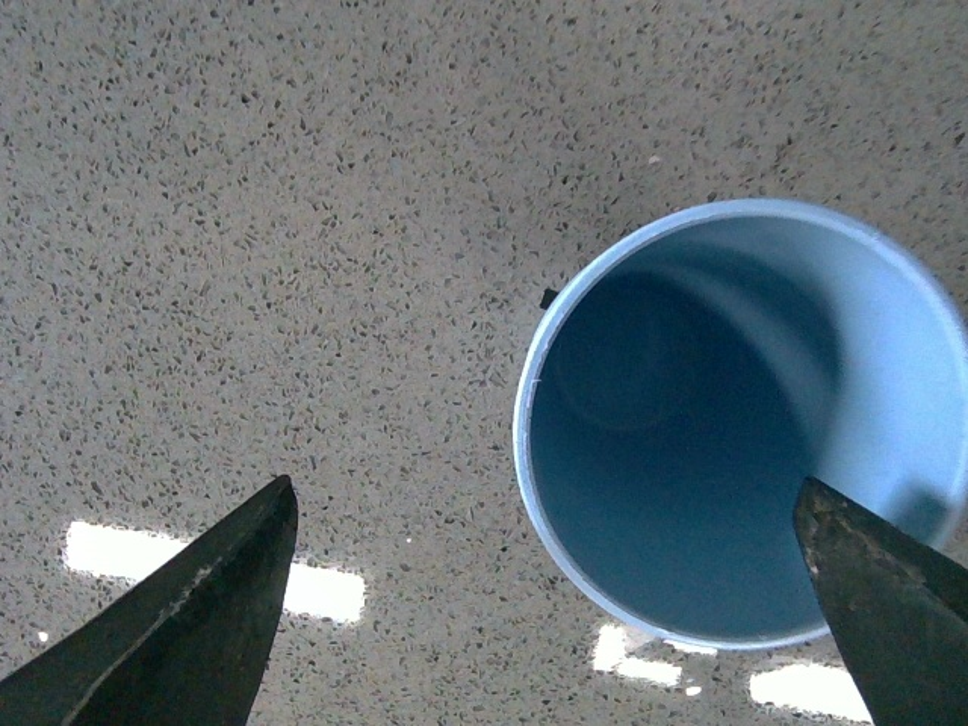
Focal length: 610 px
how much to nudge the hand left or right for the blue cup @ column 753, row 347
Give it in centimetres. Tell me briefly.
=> 6.8 cm to the right, roughly.
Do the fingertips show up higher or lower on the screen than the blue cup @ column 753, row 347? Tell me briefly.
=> The fingertips are lower in the picture.
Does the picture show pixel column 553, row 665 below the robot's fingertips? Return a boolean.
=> True.
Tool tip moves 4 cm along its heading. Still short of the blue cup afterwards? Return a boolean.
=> True
